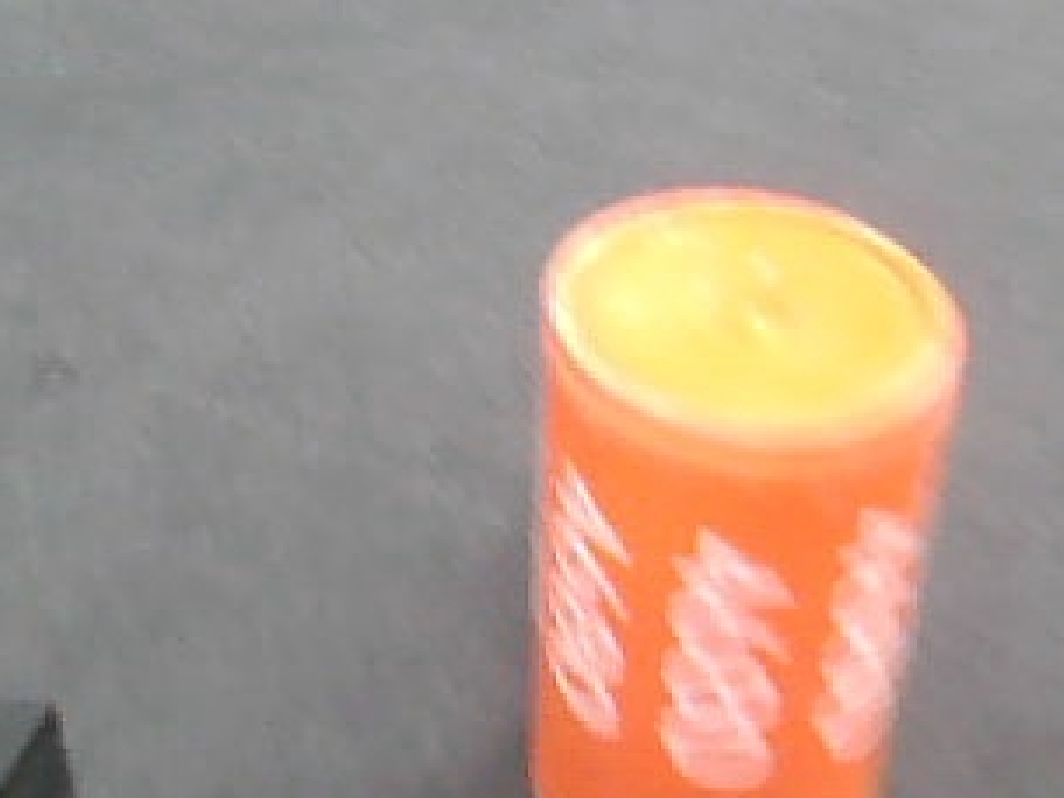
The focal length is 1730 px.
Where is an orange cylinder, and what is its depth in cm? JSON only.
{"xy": [754, 351], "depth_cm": 17.5}
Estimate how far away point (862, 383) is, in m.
0.17
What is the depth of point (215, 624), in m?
0.24
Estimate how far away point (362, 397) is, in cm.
28.4
